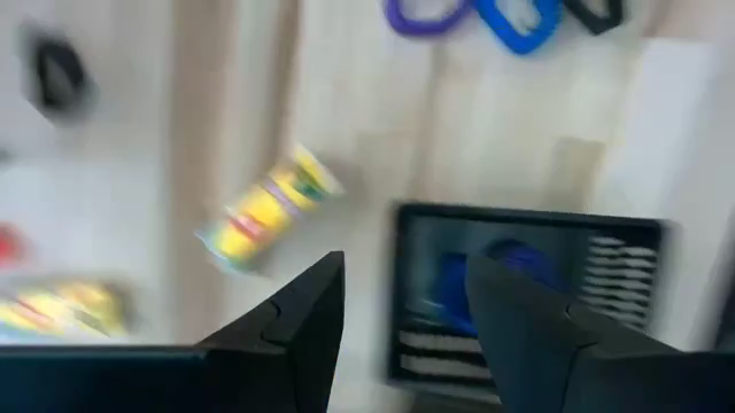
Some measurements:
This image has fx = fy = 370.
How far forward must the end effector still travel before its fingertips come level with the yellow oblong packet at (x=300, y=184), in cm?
~13.2 cm

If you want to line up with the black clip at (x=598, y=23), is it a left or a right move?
Right

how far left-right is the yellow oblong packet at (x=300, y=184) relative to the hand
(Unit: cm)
5.5 cm to the left

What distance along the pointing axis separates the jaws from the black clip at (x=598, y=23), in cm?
~15.7 cm

